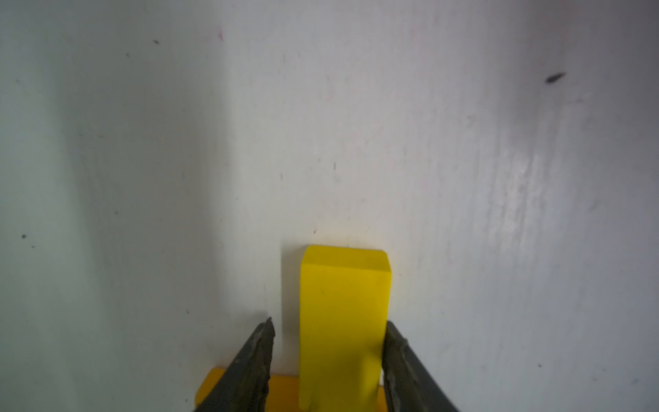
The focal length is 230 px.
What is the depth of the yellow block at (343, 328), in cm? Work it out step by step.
Physical size ≈ 3.0 cm
Endpoints: (300, 328), (385, 329)
Size in pixels = √((385 − 300)² + (329 − 328)²) = 85 px
Depth = focal length × physical size / size in pixels = 230 × 3.0 / 85 = 8.1 cm
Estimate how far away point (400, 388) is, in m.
0.070
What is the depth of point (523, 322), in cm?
8.6
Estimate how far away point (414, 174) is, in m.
0.077
